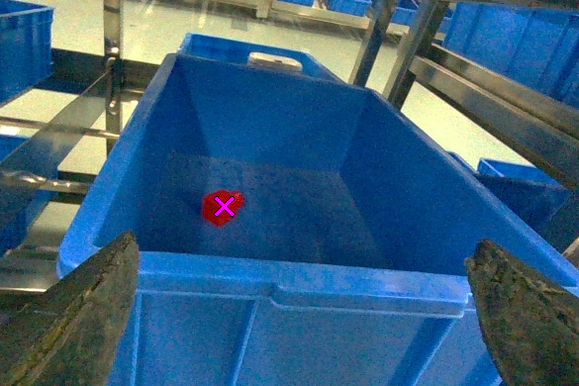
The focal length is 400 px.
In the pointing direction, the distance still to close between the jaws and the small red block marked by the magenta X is 34 centimeters.
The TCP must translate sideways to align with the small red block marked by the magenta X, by 7 centimeters to the left.
